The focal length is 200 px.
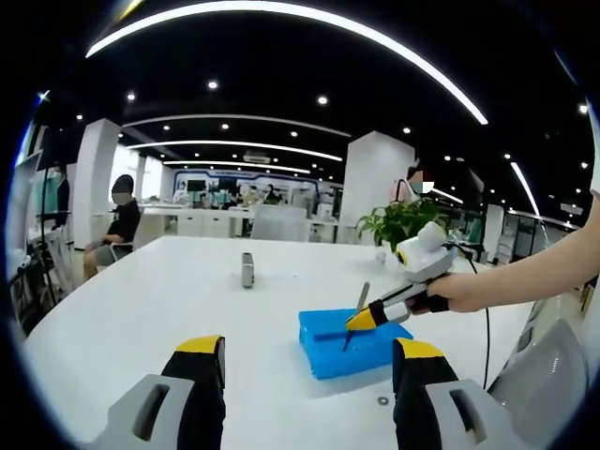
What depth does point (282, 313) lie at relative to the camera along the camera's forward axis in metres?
0.409

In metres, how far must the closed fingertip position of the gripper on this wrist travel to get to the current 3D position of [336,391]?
0.177

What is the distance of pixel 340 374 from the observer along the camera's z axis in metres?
0.239

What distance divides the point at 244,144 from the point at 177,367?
201.40 inches

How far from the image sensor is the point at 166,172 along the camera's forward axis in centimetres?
466.3

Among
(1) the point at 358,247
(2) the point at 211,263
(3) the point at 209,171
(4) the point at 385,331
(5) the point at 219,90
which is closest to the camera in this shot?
(4) the point at 385,331

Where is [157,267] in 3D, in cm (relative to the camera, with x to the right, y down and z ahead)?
(-50.4, 7.9, 50.6)

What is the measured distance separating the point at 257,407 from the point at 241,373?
63 millimetres

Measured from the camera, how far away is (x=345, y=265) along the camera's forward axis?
0.830 metres

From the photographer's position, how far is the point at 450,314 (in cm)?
43.6

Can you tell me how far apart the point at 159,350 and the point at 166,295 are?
0.642ft

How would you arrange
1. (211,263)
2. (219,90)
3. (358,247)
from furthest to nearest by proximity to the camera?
1. (219,90)
2. (358,247)
3. (211,263)

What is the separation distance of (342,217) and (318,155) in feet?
6.641

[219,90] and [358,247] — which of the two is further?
[219,90]

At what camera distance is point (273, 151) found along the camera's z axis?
4.597m

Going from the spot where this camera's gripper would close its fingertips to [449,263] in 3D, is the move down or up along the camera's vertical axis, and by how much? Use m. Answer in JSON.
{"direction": "up", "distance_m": 0.030}

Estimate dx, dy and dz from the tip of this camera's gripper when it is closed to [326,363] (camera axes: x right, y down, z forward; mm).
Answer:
(17, 98, 109)

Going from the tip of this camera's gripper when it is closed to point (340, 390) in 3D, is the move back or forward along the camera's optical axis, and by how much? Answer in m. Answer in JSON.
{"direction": "forward", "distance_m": 0.100}

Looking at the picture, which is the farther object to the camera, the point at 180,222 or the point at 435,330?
the point at 180,222

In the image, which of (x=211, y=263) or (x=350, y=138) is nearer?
(x=211, y=263)

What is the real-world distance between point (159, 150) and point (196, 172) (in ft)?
4.648

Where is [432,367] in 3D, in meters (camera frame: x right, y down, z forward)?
(0.052, 0.053, 0.061)

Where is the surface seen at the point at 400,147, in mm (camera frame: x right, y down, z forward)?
(1620, -1732, 3005)

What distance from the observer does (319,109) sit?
2.711 meters

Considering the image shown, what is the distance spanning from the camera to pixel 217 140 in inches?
157.41

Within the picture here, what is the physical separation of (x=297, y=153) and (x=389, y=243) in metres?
4.586

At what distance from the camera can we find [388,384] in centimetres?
22.3
